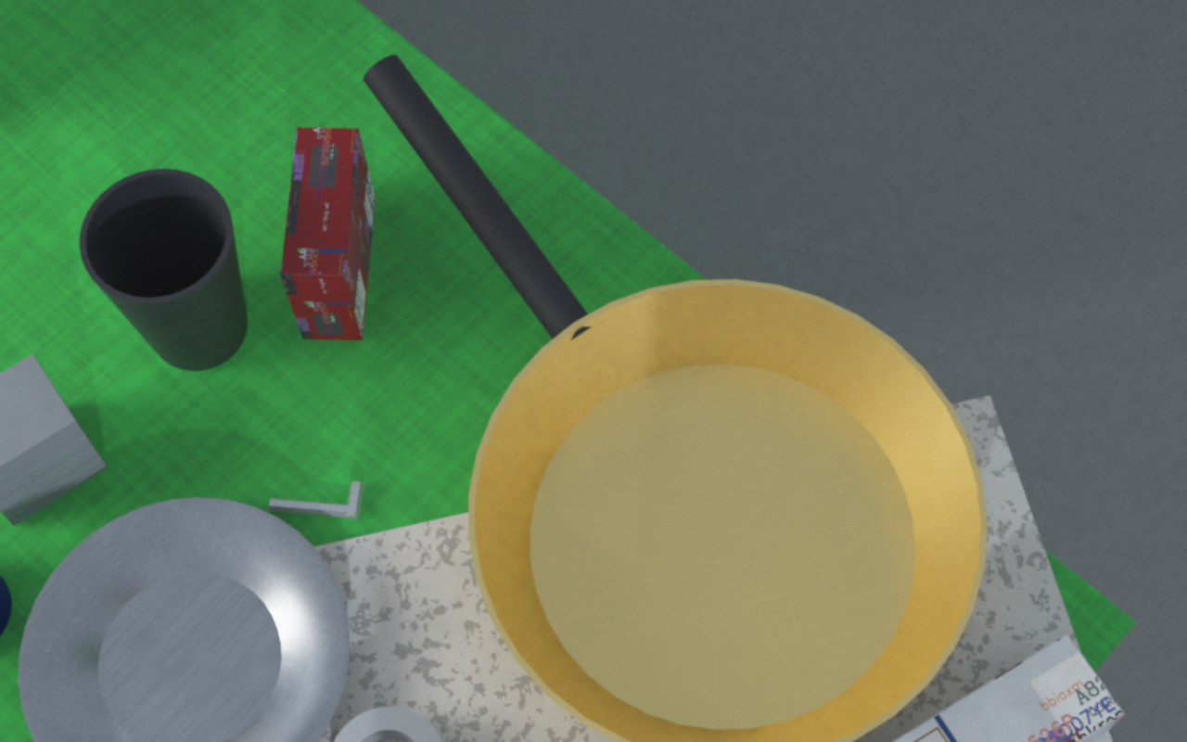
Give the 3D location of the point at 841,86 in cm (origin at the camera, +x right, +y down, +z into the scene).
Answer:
(22.9, -26.2, 172.9)

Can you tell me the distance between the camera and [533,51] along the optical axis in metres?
1.748

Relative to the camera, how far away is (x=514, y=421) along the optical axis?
89.7 cm

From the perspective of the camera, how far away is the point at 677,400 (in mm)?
935

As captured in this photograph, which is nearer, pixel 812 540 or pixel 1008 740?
pixel 1008 740

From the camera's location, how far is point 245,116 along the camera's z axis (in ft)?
3.322

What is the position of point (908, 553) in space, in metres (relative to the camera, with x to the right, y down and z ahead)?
(0.151, 0.088, 0.901)

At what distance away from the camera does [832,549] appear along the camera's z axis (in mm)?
902

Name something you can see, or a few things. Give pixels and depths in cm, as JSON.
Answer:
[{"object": "cup", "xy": [166, 256], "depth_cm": 93.9}, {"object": "hex key", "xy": [323, 507], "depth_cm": 91.3}]

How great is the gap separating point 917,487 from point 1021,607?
0.075 m

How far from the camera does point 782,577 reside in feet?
2.940

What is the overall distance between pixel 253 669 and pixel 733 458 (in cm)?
25.2

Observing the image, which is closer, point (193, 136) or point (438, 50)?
point (193, 136)

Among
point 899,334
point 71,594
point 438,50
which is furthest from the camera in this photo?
point 438,50

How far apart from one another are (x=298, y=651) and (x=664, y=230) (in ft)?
2.803

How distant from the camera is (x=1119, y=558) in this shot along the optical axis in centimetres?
153.7

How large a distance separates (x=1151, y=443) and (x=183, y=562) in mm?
953

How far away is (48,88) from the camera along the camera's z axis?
1.021 metres
